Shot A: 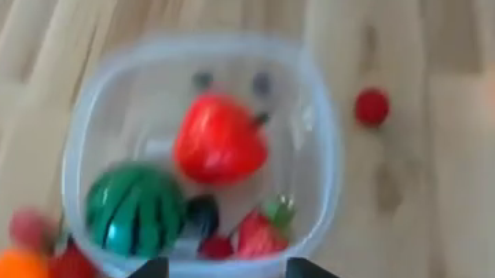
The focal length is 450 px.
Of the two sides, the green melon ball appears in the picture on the left.
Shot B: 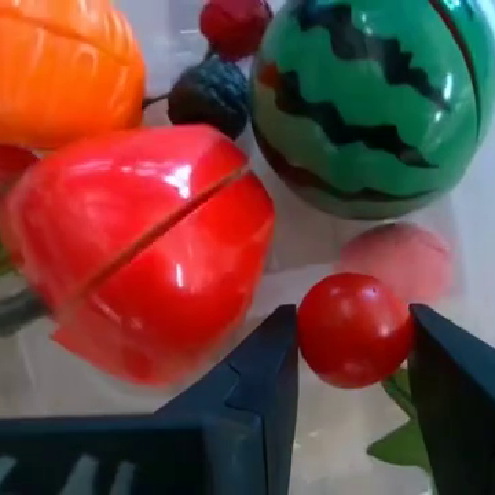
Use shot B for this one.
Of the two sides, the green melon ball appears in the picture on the right.
